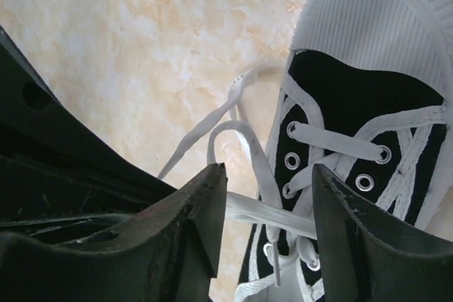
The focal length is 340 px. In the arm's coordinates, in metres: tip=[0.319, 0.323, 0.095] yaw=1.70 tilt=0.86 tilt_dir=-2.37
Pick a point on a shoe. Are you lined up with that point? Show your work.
Shoe: at (379, 102)
Spot straight below the gripper: (292, 158)
Gap right in the image ≈ 0.037 m
Gap up in the image ≈ 0.030 m
Image right, in the arm's axes = (cos(yaw), sin(yaw)) = (cos(1.70), sin(1.70)) = (-0.129, 0.992)
Image up, in the arm's axes = (-sin(yaw), cos(yaw)) = (-0.992, -0.129)
Move = gap right × image right + gap up × image up = 0.037 × (-0.129, 0.992) + 0.030 × (-0.992, -0.129) = (-0.035, 0.033) m
Goal = tip + move = (0.319, 0.323) + (-0.035, 0.033) = (0.284, 0.356) m
Length of the move = √((-0.035)² + 0.033²) = 0.048 m
Lined up (within 0.02 m)? 0.048 ≥ 0.02, so no
